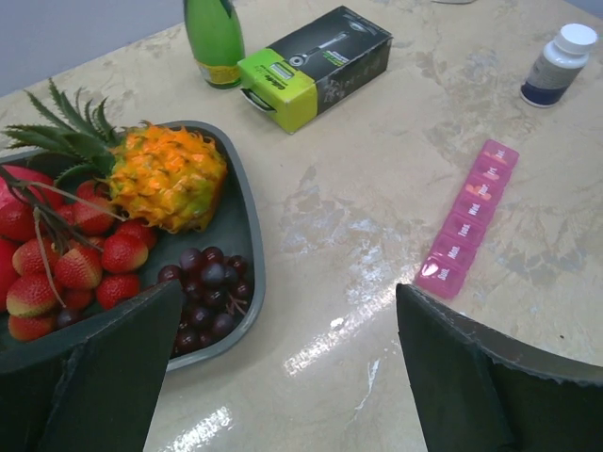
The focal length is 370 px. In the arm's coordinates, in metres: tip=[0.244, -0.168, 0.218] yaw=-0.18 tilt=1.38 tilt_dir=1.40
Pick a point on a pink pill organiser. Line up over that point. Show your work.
Pink pill organiser: at (447, 264)
Going straight down, the gripper lands at: (308, 374)
Error right in the image ≈ 0.134 m
Error up in the image ≈ 0.095 m
Image right, in the arm's axes = (cos(yaw), sin(yaw)) = (cos(-0.18), sin(-0.18)) = (0.984, -0.179)
Image up, in the arm's axes = (-sin(yaw), cos(yaw)) = (0.179, 0.984)
Move = error right × image right + error up × image up = 0.134 × (0.984, -0.179) + 0.095 × (0.179, 0.984) = (0.149, 0.069) m
New position = tip + move = (0.244, -0.168) + (0.149, 0.069) = (0.393, -0.099) m
Length of the move = √(0.149² + 0.069²) = 0.164 m
Lined up already (within 0.02 m)? 0.164 ≥ 0.02, so no
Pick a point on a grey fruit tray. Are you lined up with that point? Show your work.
Grey fruit tray: at (233, 231)
Going straight down, the gripper lands at: (308, 374)
Error right in the image ≈ -0.079 m
Error up in the image ≈ 0.142 m
Image right, in the arm's axes = (cos(yaw), sin(yaw)) = (cos(-0.18), sin(-0.18)) = (0.984, -0.179)
Image up, in the arm's axes = (-sin(yaw), cos(yaw)) = (0.179, 0.984)
Move = error right × image right + error up × image up = -0.079 × (0.984, -0.179) + 0.142 × (0.179, 0.984) = (-0.052, 0.154) m
New position = tip + move = (0.244, -0.168) + (-0.052, 0.154) = (0.192, -0.014) m
Length of the move = √((-0.052)² + 0.154²) = 0.163 m
Lined up (within 0.02 m)? 0.163 ≥ 0.02, so no
